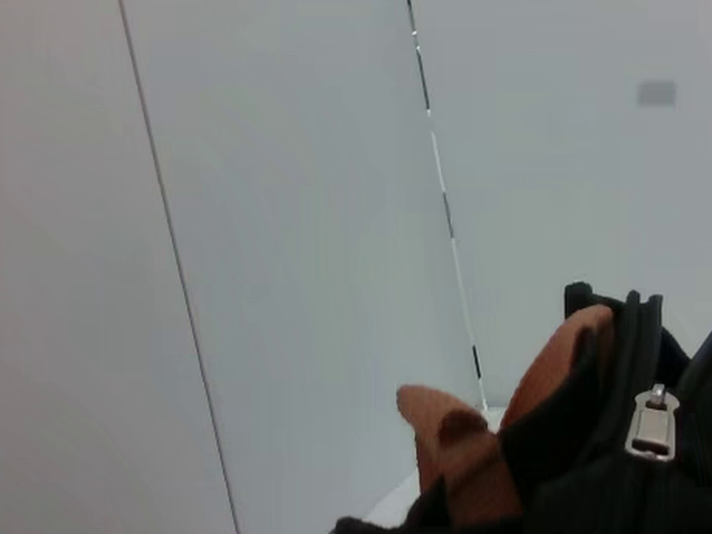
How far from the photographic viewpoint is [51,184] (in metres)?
0.485

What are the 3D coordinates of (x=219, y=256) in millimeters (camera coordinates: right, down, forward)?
(-90, -7, 612)

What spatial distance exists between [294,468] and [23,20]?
34.7cm

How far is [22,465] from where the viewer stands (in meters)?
0.445

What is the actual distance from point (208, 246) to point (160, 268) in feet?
0.175

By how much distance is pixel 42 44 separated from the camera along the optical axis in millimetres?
493

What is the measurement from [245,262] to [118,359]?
0.484ft

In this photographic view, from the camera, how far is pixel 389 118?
88.2 centimetres

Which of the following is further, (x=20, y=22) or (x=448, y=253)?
(x=448, y=253)

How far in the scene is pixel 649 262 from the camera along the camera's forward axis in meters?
0.897

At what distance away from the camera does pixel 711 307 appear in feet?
2.891

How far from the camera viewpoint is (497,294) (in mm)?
965

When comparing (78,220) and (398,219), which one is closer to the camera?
(78,220)

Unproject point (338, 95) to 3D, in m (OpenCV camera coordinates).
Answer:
(-0.015, -0.146, 0.797)

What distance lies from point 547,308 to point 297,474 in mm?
379

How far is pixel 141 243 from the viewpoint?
54.2cm

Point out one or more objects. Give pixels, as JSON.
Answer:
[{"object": "zipper", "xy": [650, 423]}]

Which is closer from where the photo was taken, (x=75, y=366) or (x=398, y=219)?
(x=75, y=366)
